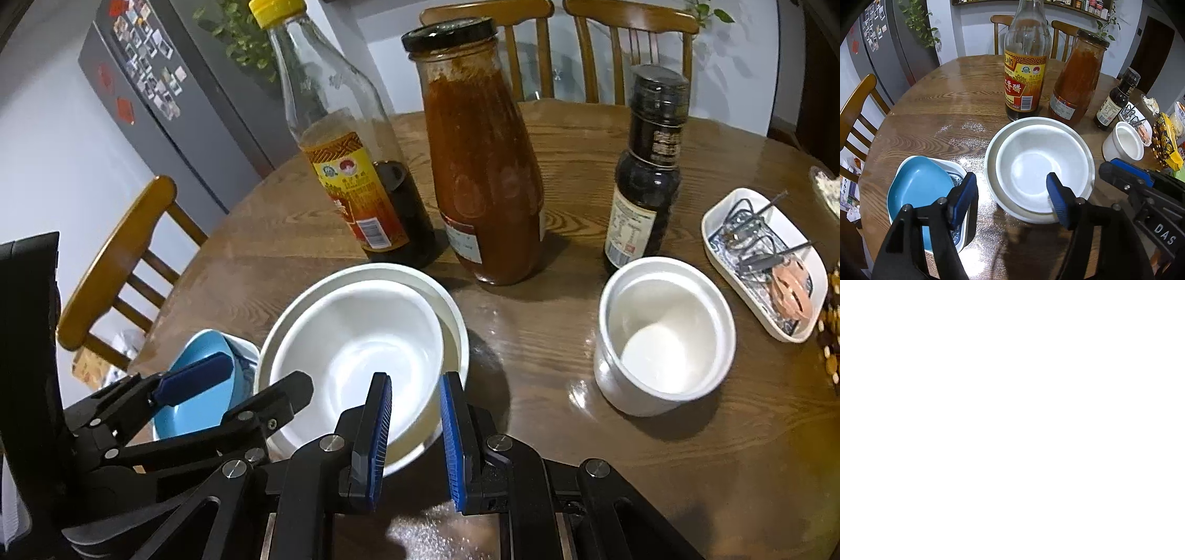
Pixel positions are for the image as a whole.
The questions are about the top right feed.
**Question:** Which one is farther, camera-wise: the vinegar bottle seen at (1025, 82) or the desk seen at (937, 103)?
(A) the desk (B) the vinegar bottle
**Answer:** A

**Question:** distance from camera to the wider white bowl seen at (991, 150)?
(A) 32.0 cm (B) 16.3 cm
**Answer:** B

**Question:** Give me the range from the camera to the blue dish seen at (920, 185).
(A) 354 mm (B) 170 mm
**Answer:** B

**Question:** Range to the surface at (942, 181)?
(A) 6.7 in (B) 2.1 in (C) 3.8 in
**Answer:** A

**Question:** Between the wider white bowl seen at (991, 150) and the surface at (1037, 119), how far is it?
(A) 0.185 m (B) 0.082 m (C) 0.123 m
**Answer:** B

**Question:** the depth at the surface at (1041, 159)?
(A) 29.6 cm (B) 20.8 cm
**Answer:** B

